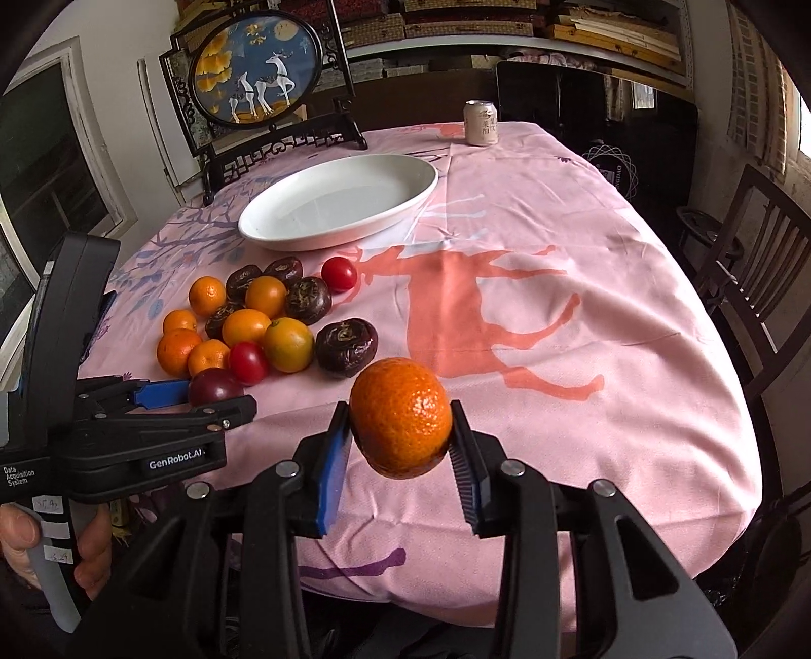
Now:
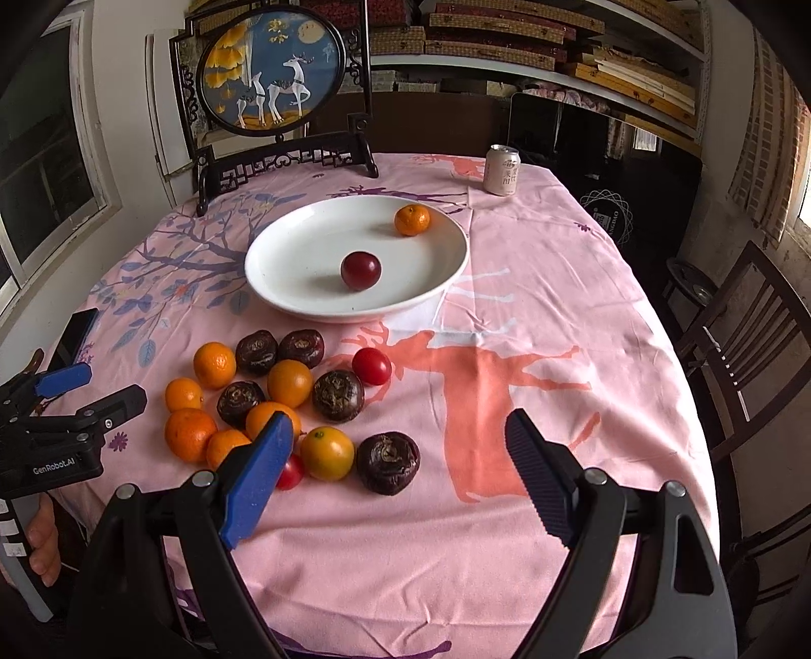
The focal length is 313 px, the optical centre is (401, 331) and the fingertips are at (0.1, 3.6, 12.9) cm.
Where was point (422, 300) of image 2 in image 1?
[393, 221]
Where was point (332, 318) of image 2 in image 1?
[305, 240]
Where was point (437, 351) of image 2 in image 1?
[406, 260]
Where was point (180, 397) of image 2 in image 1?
[175, 323]
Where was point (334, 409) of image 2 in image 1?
[301, 307]
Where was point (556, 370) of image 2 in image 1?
[526, 260]
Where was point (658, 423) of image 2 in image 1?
[654, 308]
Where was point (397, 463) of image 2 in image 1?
[351, 341]
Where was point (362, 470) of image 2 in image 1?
[320, 355]
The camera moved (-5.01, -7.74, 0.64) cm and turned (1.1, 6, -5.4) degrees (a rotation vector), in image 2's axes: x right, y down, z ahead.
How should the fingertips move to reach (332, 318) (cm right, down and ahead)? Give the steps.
Same point in image 1: (305, 240)
Lens distortion: too large to triangulate
Depth by eye ≈ 25.8 cm
Right of the camera = (x - centre x) × depth / focal length = (332 - 401) × 25.8 / 313 = -5.7 cm
Down from the camera = (y - centre y) × depth / focal length = (318 - 331) × 25.8 / 313 = -1.1 cm
Offset = (right, down, depth) - fingertips = (-5.7, -1.1, 25.8) - (0.1, 3.6, 12.9) = (-5.8, -4.7, 12.9) cm
Between the fingers? no
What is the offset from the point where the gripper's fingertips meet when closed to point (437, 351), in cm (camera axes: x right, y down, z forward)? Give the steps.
Same point in image 1: (406, 260)
Lens distortion: small
With the camera's turn undone = (406, 260) rotated by (-1.1, -6, 5.4) degrees = (380, 265)
Shift in y = 265 - 351 = -86 px
Pixels from centre = 265 - 331 = -66 px
Depth = (focal length × move down - pixels from centre × move ahead) / shift = (313 × (-7.74) - (-66) × 0.64) / (-86) = (-2422.62 - (-42.24)) / (-86) = -2380.38 / (-86) = 27.7 cm
Right of the camera = (x - centre x) × depth / focal length = (437 - 401) × 27.7 / 313 = 3.2 cm
Down from the camera = (y - centre y) × depth / focal length = (351 - 331) × 27.7 / 313 = 1.8 cm
Offset = (right, down, depth) - fingertips = (3.2, 1.8, 27.7) - (0.1, 3.6, 12.9) = (3.1, -1.8, 14.8) cm
Between the fingers? no
